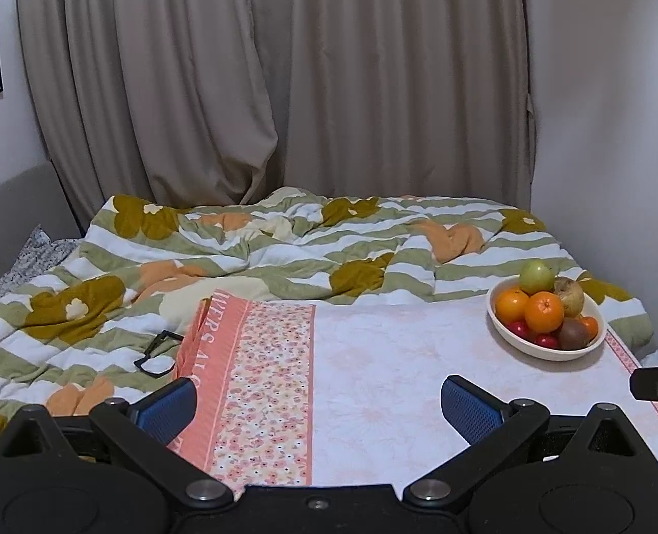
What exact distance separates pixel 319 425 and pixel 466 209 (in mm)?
1200

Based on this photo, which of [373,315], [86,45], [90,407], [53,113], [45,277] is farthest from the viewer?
[53,113]

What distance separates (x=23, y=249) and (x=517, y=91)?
2.09 m

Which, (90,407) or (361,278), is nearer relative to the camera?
(90,407)

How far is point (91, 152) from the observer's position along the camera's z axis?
1.41 metres

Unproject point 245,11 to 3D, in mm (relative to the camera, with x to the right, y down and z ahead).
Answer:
(-302, -970, 1178)

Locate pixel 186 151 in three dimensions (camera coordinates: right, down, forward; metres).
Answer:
(-0.570, -0.478, 1.423)

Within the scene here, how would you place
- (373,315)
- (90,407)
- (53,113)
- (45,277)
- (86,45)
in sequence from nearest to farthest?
(373,315) → (90,407) → (45,277) → (86,45) → (53,113)

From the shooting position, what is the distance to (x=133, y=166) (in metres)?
1.47

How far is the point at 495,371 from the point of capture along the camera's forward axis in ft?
1.50

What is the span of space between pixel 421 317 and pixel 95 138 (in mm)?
1558

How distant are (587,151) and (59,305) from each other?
5.707 ft

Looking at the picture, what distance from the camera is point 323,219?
4.452ft

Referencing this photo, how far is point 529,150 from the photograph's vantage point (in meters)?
1.44

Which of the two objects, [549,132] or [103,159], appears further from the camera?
[103,159]

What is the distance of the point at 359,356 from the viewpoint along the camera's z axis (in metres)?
0.50

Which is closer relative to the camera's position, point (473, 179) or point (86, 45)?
point (86, 45)

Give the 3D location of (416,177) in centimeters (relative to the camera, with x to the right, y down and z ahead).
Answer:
(39.3, -40.3, 164.9)

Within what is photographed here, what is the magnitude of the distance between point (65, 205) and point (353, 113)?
53.70 inches

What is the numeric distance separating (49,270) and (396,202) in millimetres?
1288

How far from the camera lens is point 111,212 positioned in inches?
45.16

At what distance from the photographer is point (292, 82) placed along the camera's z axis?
1.39 m

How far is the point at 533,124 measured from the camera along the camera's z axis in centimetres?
136.8
